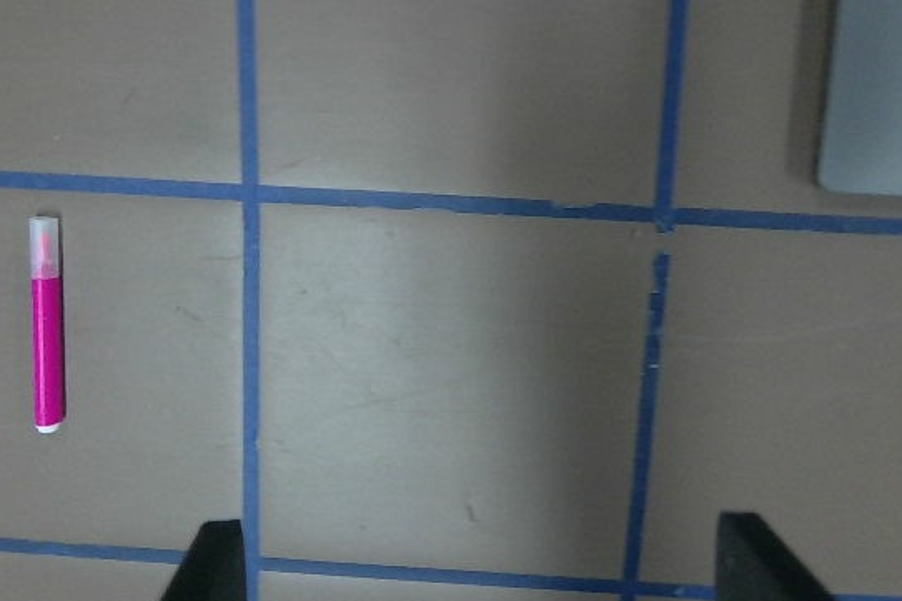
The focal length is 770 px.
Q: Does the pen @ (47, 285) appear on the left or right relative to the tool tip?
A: left
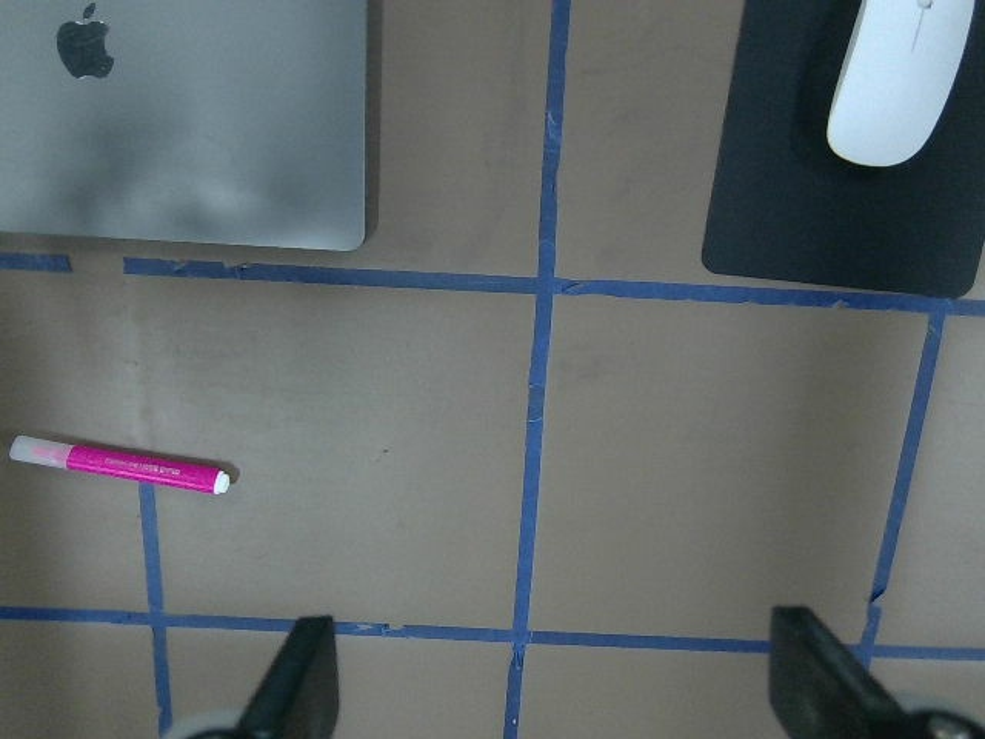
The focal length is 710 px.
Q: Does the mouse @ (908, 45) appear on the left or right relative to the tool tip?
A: right
